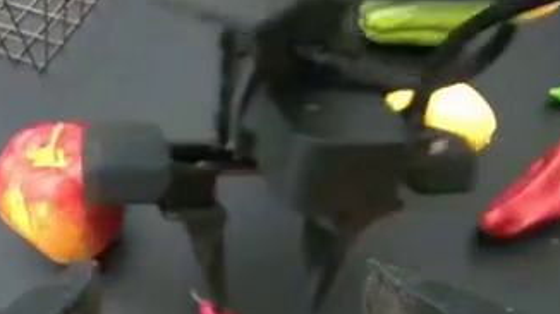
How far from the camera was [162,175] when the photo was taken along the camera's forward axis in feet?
0.776

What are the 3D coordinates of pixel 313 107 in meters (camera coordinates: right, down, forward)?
(0.012, -0.019, 0.220)

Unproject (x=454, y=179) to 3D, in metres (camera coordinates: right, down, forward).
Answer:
(0.081, 0.011, 0.282)

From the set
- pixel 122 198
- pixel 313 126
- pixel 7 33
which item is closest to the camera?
pixel 313 126

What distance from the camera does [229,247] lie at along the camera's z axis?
366 millimetres

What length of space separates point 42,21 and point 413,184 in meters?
0.359

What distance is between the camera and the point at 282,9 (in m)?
0.170

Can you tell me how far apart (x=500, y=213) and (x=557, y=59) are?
197mm

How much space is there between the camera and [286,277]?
36.1cm

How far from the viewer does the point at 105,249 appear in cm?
35.3

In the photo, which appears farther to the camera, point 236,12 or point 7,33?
point 7,33

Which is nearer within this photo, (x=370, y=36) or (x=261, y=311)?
(x=261, y=311)

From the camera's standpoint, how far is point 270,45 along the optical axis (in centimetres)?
23.2

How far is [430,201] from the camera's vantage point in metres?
0.412

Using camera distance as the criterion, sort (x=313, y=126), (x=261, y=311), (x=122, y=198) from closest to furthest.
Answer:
(x=313, y=126) < (x=122, y=198) < (x=261, y=311)

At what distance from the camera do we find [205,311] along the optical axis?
33.1 centimetres

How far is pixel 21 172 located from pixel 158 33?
0.737 feet

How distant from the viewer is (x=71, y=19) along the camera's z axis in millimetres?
478

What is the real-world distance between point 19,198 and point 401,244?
246 mm

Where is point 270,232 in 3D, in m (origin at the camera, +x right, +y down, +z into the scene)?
(-0.007, 0.051, 0.378)

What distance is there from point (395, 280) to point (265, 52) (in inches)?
6.03

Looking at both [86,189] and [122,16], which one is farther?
[122,16]

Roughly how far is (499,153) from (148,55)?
0.282 meters
